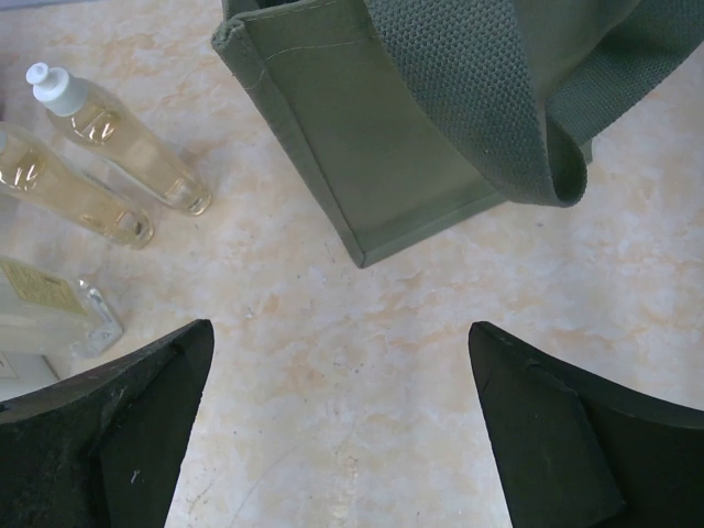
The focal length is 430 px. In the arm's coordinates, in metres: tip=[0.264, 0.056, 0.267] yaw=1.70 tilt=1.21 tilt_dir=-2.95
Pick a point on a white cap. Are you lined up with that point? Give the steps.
White cap: pixel (62, 92)
Where the gripper would land if it went straight down: (394, 380)
Offset right in the image ≈ -0.222 m
Offset up in the image ≈ 0.192 m
Image right, in the arm's axes = (cos(yaw), sin(yaw)) = (cos(1.70), sin(1.70)) = (-0.129, 0.992)
Image up, in the arm's axes = (-sin(yaw), cos(yaw)) = (-0.992, -0.129)
Move = offset right × image right + offset up × image up = -0.222 × (-0.129, 0.992) + 0.192 × (-0.992, -0.129) = (-0.162, -0.245) m
New position = tip + move = (0.264, 0.056) + (-0.162, -0.245) = (0.102, -0.189) m
Length of the move = √((-0.162)² + (-0.245)²) = 0.294 m
Lined up (within 0.02 m)? 0.294 ≥ 0.02, so no
